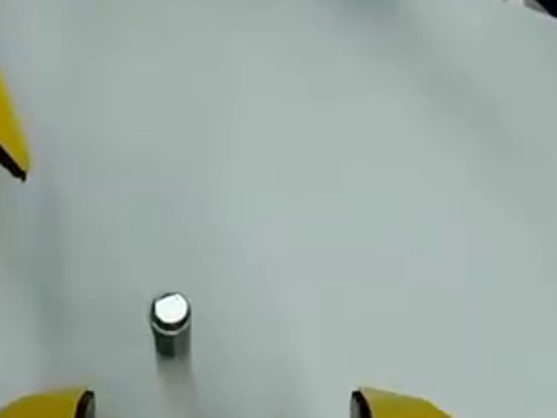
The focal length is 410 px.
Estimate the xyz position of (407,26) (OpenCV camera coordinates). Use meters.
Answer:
(0.148, -0.199, 0.407)

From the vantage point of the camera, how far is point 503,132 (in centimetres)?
34.2

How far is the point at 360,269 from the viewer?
8.98 inches

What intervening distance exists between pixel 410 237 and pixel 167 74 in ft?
0.67

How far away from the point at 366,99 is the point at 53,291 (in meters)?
0.26

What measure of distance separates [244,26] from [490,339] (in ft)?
1.02

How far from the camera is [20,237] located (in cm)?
19.1

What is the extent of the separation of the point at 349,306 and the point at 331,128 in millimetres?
129

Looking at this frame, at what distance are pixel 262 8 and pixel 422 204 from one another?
0.23m

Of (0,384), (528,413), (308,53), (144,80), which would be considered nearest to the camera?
(0,384)

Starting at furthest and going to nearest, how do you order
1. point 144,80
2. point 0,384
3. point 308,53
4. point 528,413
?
point 308,53, point 144,80, point 528,413, point 0,384

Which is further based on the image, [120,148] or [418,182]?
[418,182]

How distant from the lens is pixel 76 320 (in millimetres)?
177

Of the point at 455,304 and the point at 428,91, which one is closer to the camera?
the point at 455,304

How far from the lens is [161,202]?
0.732 feet

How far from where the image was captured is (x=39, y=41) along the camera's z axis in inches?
11.07

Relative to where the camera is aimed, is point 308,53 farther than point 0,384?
Yes

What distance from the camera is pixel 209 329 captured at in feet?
0.63

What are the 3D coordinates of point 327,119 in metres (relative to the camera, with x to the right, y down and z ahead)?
(0.037, -0.064, 0.290)

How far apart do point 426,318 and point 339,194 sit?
9.2 centimetres

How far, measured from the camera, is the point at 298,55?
327 mm

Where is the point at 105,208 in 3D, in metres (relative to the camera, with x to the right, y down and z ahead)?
(-0.095, -0.001, 0.213)

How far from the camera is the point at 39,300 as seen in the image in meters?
0.18
